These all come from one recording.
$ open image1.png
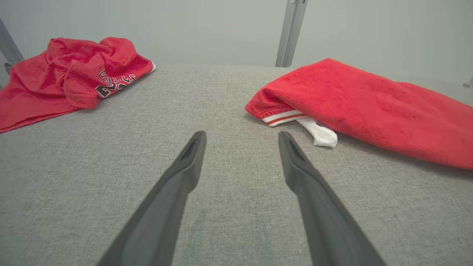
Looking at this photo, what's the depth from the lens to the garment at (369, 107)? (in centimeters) approx. 20.4 cm
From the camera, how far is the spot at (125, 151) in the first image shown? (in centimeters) approx. 18.6 cm
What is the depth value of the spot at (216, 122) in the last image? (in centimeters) approx. 22.7 cm
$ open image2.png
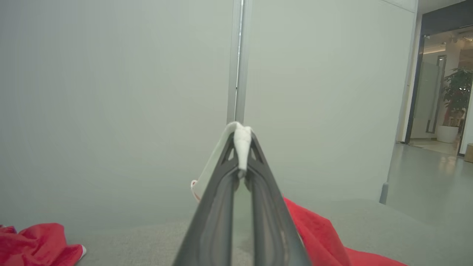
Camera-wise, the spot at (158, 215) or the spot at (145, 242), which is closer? the spot at (145, 242)
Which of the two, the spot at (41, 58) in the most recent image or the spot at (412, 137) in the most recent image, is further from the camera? the spot at (412, 137) in the most recent image
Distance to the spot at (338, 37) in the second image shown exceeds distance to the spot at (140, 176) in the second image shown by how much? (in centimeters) approx. 15.5 cm
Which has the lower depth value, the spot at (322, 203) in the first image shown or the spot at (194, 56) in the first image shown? the spot at (322, 203) in the first image shown
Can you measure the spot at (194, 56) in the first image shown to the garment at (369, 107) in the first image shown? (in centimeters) approx. 62.2 cm
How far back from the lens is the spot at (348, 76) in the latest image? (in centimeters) approx. 86.6 cm
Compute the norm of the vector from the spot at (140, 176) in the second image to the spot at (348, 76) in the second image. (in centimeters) approx. 101.7 cm
